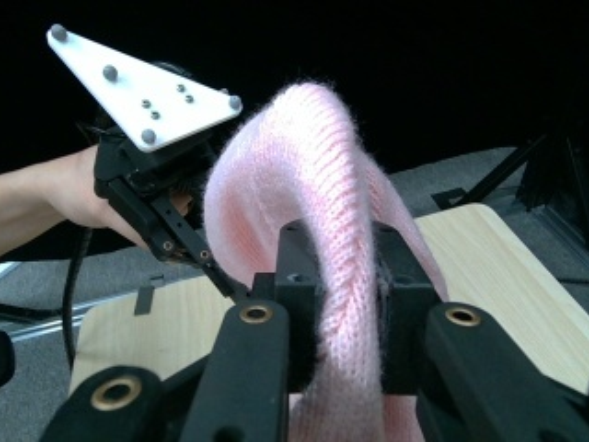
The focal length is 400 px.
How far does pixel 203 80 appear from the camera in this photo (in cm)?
99.3

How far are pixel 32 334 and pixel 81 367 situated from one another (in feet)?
3.367

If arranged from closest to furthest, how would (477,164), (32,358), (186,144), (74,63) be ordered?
(74,63) → (186,144) → (32,358) → (477,164)

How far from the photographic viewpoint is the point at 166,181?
24.0 centimetres

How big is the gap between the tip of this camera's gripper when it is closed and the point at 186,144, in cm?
13.8

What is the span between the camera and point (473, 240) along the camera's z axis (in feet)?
1.803

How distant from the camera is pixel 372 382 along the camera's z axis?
0.078 meters

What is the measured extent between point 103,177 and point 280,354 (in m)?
0.205

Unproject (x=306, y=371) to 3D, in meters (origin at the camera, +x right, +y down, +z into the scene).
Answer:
(0.002, 0.031, 0.082)

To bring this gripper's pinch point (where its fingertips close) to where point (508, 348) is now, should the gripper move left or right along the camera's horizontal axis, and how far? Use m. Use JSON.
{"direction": "right", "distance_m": 0.025}

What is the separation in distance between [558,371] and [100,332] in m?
0.535

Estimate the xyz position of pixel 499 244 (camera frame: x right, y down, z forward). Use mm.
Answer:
(278, 31, 539)

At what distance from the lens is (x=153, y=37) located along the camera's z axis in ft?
2.949

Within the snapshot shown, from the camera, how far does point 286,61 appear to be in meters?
1.012

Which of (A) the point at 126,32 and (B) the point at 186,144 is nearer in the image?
(B) the point at 186,144

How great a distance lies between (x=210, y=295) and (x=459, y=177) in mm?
1262

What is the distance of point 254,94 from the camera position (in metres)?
1.052

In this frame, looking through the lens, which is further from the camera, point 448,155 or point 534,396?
point 448,155

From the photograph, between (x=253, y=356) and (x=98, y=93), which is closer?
(x=253, y=356)

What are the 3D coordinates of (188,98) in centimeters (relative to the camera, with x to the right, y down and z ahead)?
(-5.6, -6.5, 21.1)

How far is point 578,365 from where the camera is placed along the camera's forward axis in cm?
41.4

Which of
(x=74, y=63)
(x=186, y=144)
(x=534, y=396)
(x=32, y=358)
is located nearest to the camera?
(x=534, y=396)

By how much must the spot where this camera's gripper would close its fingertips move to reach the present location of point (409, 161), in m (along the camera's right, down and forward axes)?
(0.380, -0.209, 1.237)

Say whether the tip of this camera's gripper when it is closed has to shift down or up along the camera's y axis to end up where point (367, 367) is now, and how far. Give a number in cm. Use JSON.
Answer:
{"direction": "down", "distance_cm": 2.2}

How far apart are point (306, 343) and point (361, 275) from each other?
1.8 cm

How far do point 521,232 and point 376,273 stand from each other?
1.556 m

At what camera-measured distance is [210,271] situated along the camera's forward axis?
24.5 centimetres
